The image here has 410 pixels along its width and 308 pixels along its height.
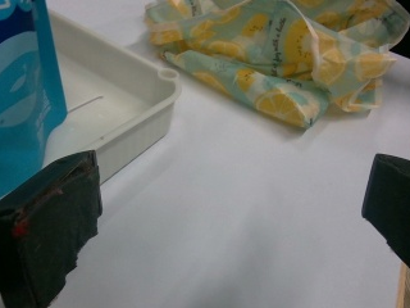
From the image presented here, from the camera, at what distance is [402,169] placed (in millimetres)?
78

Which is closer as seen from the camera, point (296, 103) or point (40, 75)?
point (40, 75)

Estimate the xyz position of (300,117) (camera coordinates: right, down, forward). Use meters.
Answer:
(0.081, -0.031, 0.236)

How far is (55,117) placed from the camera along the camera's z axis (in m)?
0.199

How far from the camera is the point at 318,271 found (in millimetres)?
162

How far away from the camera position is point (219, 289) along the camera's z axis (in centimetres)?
14.5

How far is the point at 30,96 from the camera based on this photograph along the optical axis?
14.2cm

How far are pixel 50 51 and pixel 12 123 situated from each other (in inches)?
2.12

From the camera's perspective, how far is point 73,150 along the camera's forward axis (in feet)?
0.626

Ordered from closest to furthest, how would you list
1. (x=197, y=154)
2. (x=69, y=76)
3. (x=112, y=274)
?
(x=112, y=274), (x=197, y=154), (x=69, y=76)

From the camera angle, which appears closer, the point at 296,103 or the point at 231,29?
the point at 296,103

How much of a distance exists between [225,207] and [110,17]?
0.308 m

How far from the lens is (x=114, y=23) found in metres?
0.348

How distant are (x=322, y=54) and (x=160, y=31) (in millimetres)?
154

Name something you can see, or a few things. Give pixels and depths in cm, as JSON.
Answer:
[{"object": "cloth", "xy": [281, 58], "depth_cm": 26.6}]

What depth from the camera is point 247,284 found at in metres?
0.150

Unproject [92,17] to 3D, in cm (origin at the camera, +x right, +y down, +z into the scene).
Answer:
(-14.2, -17.3, 35.1)

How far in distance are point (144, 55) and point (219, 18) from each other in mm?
93
